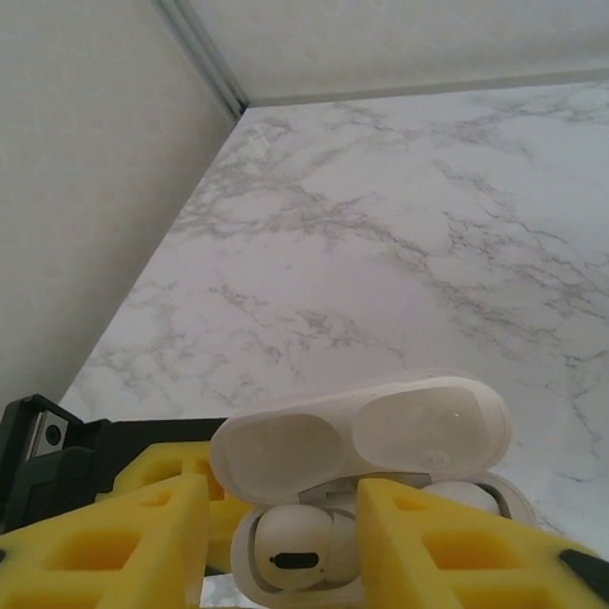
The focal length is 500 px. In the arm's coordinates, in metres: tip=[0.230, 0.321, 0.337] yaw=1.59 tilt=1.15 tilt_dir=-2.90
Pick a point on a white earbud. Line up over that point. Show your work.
White earbud: at (293, 553)
Where the gripper would land: (307, 504)
Error right in the picture ≈ -0.005 m
Error up in the picture ≈ -0.008 m
Picture right, in the arm's axes = (cos(yaw), sin(yaw)) = (cos(1.59), sin(1.59)) = (-0.019, 1.000)
Picture up, in the arm's axes = (-sin(yaw), cos(yaw)) = (-1.000, -0.019)
Move = error right * picture right + error up * picture up = -0.005 * (-0.019, 1.000) + (-0.008) * (-1.000, -0.019) = (0.008, -0.005) m
Goal = tip + move = (0.230, 0.321) + (0.008, -0.005) = (0.238, 0.316) m
Length of the move = sqrt(0.008^2 + (-0.005)^2) = 0.009 m
Lined up before the move (within 0.02 m)? 0.009 < 0.02, so yes
